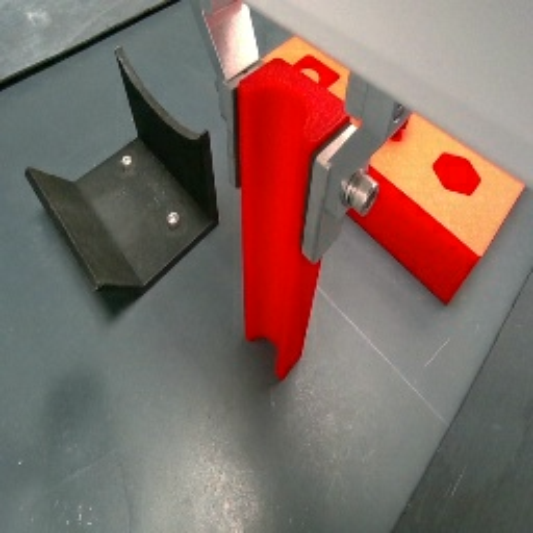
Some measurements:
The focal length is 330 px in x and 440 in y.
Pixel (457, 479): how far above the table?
about 2.1cm
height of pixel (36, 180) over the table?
about 3.7cm
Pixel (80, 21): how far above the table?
about 1.9cm
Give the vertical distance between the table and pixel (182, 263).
about 0.0cm
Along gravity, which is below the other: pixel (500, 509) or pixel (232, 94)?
pixel (500, 509)
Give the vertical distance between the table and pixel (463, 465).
about 2.1cm
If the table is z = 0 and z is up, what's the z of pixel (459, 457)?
about 1.8cm
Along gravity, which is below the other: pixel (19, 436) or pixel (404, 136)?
pixel (19, 436)
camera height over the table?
about 22.1cm
